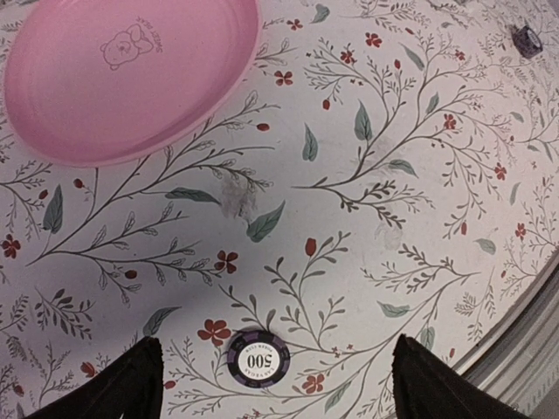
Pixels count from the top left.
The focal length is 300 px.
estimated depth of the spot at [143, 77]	17.9 cm
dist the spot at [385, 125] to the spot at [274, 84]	8.7 cm
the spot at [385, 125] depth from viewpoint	20.8 cm
